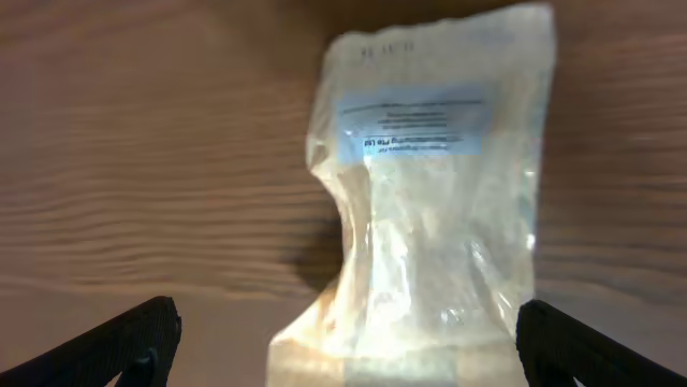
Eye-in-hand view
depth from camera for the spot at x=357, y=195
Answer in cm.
16.7 cm from the camera.
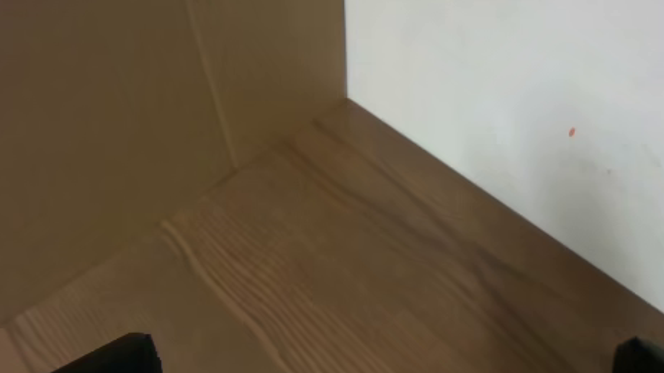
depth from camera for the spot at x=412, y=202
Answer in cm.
65.2 cm from the camera.
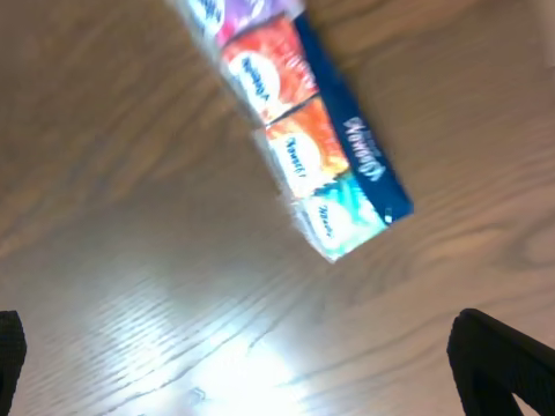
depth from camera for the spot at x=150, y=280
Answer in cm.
30.3 cm from the camera.
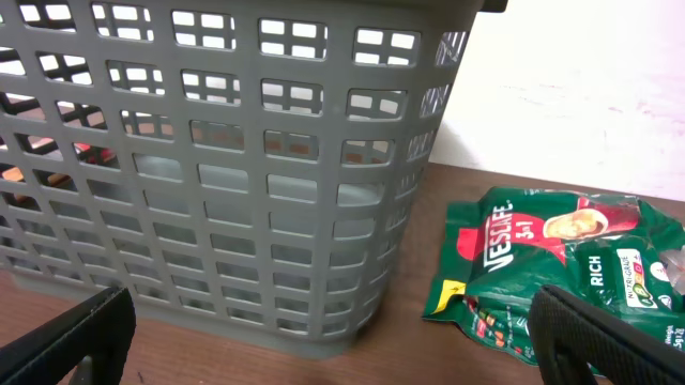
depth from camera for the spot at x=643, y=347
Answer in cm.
6.1 cm from the camera.
